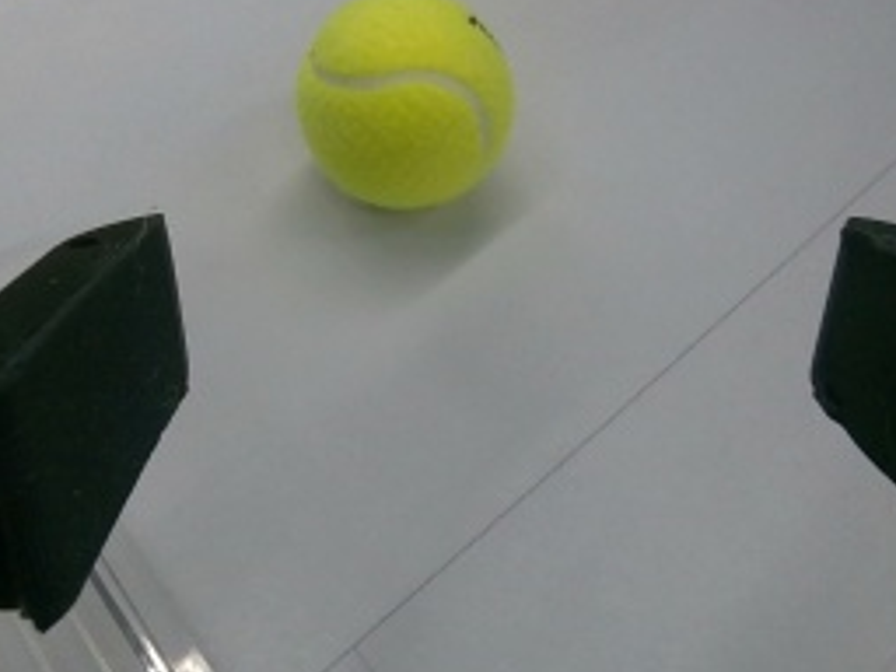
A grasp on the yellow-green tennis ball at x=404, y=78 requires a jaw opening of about 6.1 cm.
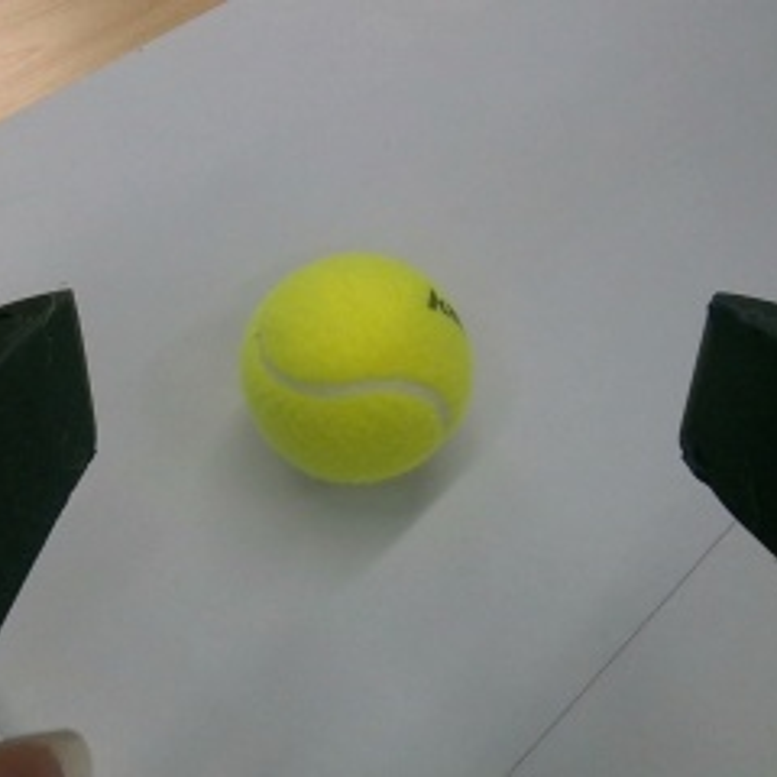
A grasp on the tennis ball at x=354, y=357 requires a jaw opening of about 6.1 cm.
